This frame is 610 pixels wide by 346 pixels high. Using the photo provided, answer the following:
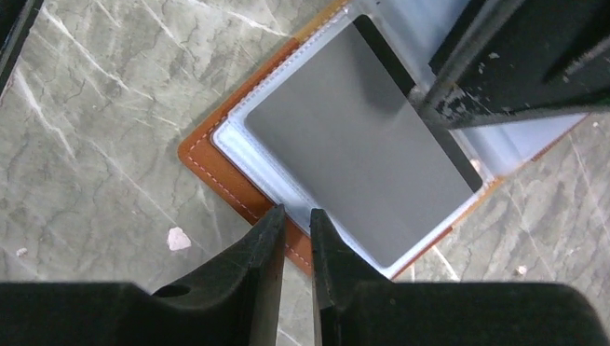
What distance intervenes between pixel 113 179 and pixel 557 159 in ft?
0.60

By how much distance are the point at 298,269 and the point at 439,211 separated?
6.4cm

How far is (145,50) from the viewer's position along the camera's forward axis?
133mm

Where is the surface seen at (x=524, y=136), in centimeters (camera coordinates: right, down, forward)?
(9.0, -1.5, 16.4)

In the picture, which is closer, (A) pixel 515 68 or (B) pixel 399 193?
(A) pixel 515 68

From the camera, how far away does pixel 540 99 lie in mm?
104

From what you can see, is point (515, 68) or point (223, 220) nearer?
point (515, 68)

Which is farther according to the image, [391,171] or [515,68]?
[391,171]

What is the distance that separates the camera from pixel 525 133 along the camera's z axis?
0.16m

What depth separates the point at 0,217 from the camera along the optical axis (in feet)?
0.47

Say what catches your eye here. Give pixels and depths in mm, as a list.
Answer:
- grey card (356, 159): 154 mm

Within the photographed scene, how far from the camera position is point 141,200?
15.0 centimetres

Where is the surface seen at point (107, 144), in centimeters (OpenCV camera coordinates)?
(-6.9, -1.0, 14.1)

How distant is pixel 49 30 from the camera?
12.6 cm

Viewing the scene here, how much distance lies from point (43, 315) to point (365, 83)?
12.8 cm

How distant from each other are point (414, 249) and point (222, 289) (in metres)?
0.11

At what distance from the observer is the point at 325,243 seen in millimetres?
106

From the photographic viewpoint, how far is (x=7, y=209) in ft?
0.47
